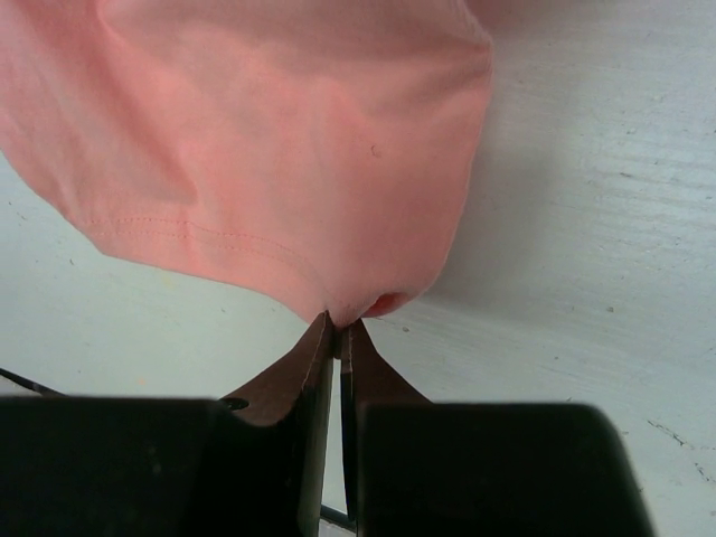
Length of the straight line joining the surface at (539, 25) and the cloth at (280, 145)? Roughly is fine. About 8 cm
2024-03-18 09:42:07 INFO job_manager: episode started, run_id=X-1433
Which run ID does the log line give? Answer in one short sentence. The run ID is X-1433.
Let me know the depth of the surface at (382, 59). Roughly is fine. About 12 cm
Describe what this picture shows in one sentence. A dark two-fingered gripper pinches the edge of a pink piece of cloth with a stitched hem, above a scuffed, whitish surface.
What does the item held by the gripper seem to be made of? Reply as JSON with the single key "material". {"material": "fabric"}
Of the surface at (465, 247) and the surface at (156, 235), which sits deeper in the scene? The surface at (156, 235)
Need to know if the surface at (539, 25) is further from the camera than the cloth at (280, 145). No
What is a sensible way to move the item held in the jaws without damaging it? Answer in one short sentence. Keep a firm grip on its edge and lift it slowly so that it doesn't snag or stretch.
